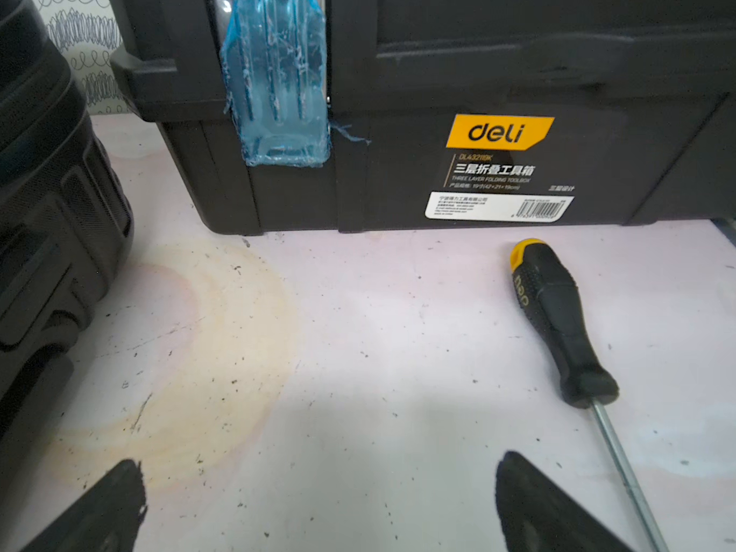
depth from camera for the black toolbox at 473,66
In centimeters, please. 16.7
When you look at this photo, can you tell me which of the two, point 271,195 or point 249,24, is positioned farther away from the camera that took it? point 271,195
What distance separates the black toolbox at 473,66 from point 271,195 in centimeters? 12.2
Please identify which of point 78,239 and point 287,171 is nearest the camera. point 78,239
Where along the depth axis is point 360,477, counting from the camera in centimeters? 16.0
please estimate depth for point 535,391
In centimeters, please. 19.0
